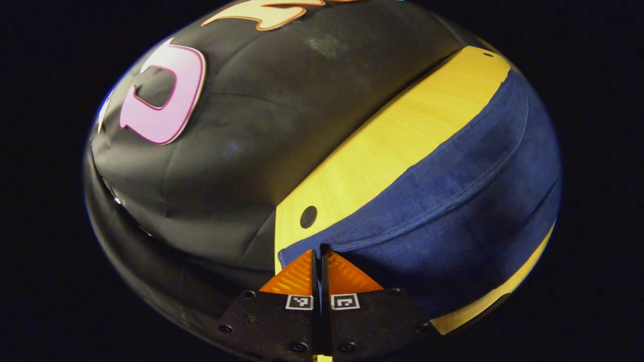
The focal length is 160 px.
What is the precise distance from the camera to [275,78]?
0.22 metres

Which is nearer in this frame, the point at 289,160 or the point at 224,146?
the point at 224,146

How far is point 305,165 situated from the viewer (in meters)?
0.40

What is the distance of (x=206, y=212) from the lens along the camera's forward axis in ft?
1.37

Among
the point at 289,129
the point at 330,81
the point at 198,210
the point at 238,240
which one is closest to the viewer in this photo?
the point at 330,81

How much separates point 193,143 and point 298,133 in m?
0.24

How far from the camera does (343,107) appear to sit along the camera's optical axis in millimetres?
302

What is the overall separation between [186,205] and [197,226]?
0.372 feet

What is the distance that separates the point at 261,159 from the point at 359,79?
0.964 feet

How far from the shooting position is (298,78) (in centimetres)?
23.2

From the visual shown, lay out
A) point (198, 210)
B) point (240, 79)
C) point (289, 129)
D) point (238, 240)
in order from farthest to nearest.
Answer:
point (238, 240) → point (198, 210) → point (289, 129) → point (240, 79)

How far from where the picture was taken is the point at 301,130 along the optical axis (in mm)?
323

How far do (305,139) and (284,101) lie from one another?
4.26 inches

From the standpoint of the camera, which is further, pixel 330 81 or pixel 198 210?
pixel 198 210

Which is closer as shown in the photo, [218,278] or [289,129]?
[289,129]

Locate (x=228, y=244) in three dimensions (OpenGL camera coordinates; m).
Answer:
(-0.370, -0.277, -0.527)

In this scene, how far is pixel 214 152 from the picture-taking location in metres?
0.30

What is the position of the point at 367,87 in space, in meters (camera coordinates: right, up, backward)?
(0.096, 0.228, -0.270)

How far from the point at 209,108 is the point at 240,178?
21.3 centimetres

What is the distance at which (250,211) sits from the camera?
47.0 centimetres

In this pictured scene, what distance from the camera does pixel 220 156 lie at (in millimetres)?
309

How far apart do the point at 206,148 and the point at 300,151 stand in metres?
0.22

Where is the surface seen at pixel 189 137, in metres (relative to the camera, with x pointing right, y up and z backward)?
(-0.279, 0.112, -0.245)
